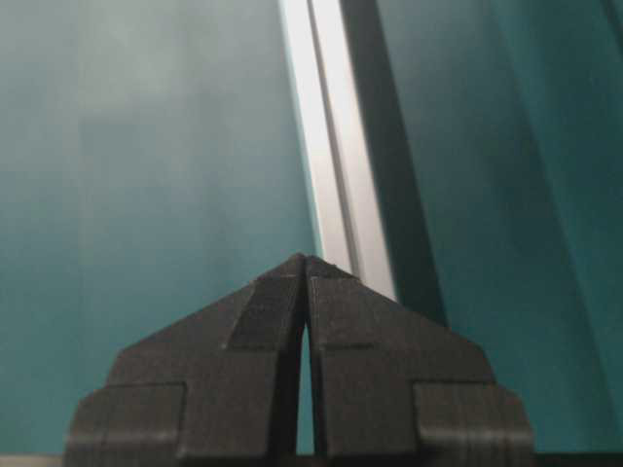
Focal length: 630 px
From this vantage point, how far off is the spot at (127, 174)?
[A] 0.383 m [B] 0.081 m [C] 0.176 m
A
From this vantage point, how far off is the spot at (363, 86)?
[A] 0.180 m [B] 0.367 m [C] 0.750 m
B
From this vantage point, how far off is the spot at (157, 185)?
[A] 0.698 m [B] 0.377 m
B
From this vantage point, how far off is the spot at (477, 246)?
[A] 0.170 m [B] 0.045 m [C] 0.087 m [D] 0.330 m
D
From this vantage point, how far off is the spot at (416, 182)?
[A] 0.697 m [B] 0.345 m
B
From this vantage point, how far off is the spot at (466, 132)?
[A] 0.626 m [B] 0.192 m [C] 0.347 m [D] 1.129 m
C
